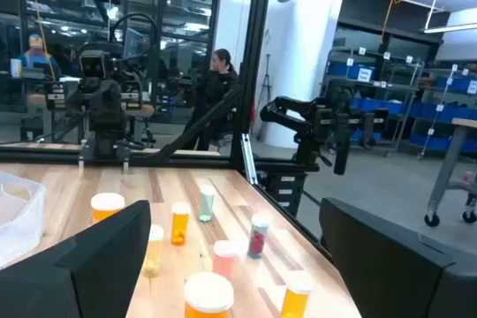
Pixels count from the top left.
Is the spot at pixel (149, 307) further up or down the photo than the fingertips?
Down

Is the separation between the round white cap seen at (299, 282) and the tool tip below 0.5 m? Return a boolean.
True

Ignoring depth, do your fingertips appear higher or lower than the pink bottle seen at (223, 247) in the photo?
Higher

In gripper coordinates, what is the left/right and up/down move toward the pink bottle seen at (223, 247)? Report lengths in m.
Right by 0.008 m, down by 0.155 m

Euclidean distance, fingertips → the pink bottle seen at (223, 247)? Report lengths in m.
0.243 m

